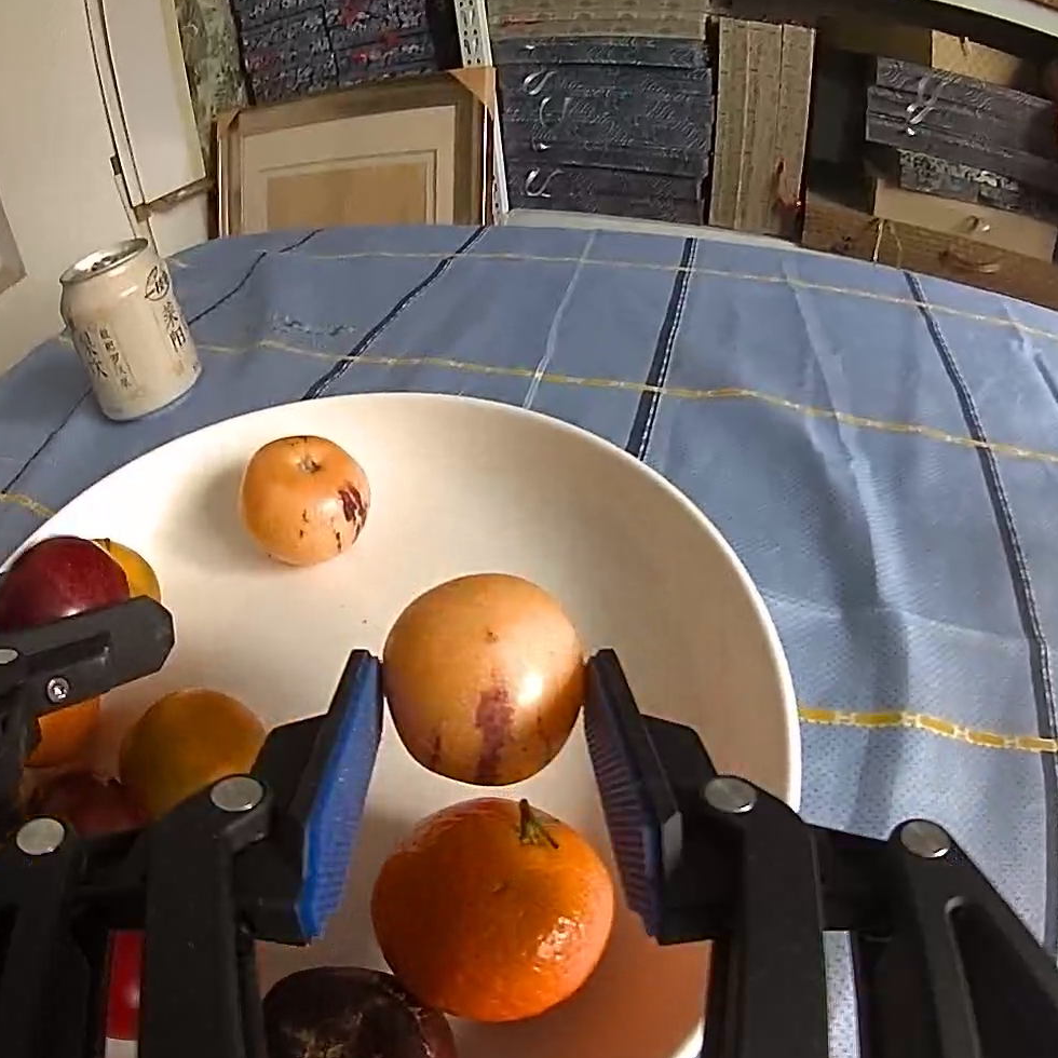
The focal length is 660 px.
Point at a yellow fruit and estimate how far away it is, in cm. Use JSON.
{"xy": [486, 678], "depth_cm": 10.5}
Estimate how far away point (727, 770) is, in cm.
13.3
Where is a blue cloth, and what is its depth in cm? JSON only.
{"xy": [869, 357], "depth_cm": 30.4}
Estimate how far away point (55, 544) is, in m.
0.140
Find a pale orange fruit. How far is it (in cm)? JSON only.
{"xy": [304, 500], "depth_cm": 20.1}
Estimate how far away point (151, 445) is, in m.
0.312
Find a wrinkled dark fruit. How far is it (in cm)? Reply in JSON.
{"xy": [358, 1056], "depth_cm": 8.8}
